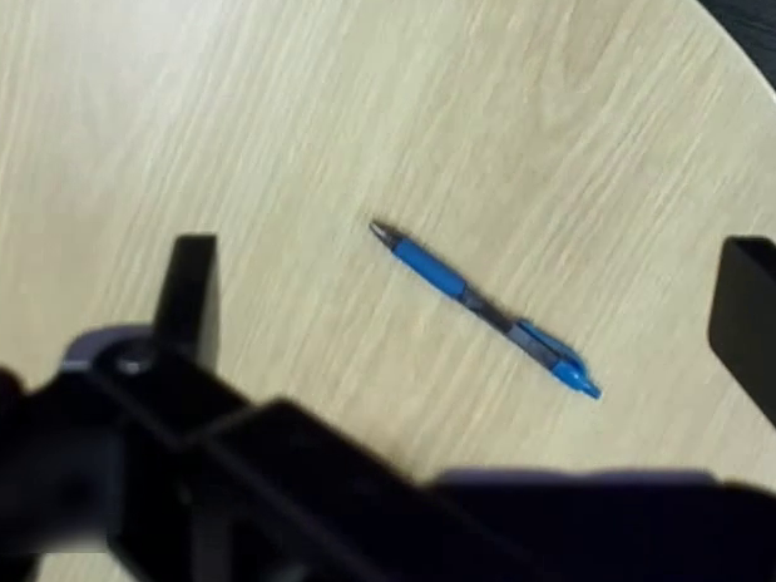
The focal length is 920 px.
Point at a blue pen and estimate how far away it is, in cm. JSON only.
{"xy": [483, 307], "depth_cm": 44.9}
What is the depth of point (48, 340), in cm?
49.4
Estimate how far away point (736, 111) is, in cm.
41.2
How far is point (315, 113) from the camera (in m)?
0.437
